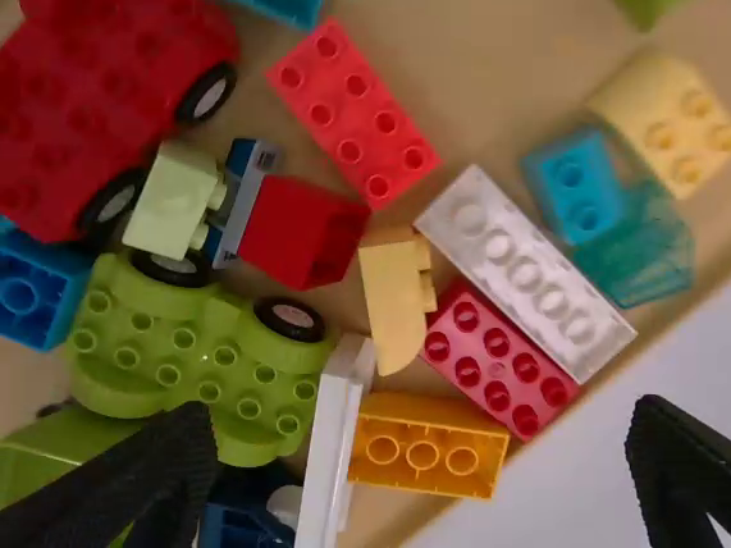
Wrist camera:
Panning a tight window horizontally from the orange block at (x=430, y=448) toward the pale yellow block at (x=667, y=119): is that a pan to the right or left? Answer: Right.
Would nudging the pale yellow block at (x=667, y=119) leftward in the camera's view give it more room from the orange block at (x=430, y=448)? Answer: No.
In image coordinates where y increases downward, which object has the smaller y value: the pale yellow block at (x=667, y=119) or the orange block at (x=430, y=448)? Answer: The pale yellow block.
